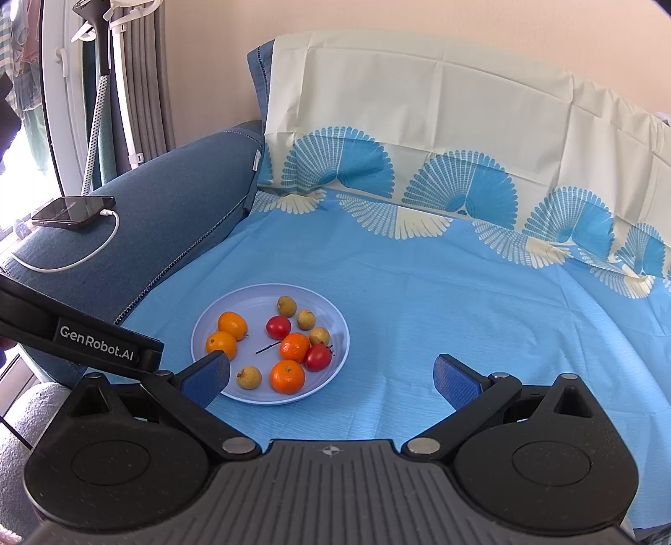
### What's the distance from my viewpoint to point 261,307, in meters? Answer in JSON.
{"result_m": 0.422}

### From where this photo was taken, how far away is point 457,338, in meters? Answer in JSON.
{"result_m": 0.401}

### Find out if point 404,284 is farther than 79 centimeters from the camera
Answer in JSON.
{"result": false}

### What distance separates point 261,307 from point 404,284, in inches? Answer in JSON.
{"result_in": 8.8}

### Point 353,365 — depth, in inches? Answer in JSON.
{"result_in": 14.4}

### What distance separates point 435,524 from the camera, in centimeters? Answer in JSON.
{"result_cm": 3.6}

